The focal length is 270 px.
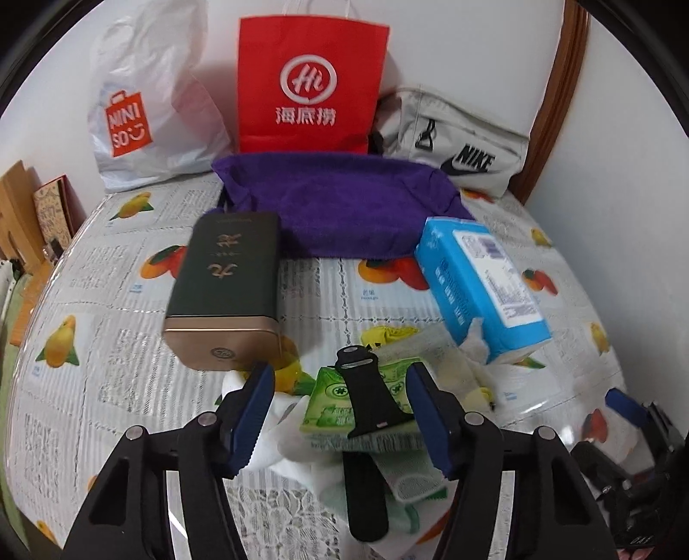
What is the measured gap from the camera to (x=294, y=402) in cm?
16.6

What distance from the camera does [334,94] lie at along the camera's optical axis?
0.325 metres

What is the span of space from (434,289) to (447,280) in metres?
0.027

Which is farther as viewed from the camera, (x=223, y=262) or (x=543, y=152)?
(x=543, y=152)

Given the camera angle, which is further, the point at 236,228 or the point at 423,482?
the point at 236,228

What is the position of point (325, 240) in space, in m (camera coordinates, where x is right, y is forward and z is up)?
(-0.015, 0.258, 0.058)

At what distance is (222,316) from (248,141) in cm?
37.0

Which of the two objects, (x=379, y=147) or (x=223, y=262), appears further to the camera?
(x=379, y=147)

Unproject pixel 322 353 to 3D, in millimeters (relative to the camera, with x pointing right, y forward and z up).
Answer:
(-14, 214, -44)

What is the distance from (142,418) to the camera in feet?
0.485

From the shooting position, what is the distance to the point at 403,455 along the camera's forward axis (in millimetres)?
131

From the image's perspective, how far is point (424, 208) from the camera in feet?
1.227

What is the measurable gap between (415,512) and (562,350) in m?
0.289

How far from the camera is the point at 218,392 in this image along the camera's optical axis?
0.585ft

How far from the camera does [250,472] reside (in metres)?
0.146

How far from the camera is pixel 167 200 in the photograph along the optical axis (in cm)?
31.1

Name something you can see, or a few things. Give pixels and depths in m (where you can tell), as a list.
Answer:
- white plastic bag (142, 116)
- black strap (360, 387): 0.145 m
- green wipes pack (323, 405): 0.139 m
- red paper bag (310, 85): 0.308 m
- gold cap (224, 343): 0.156 m
- purple towel (344, 203): 0.346 m

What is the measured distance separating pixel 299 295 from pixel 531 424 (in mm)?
266
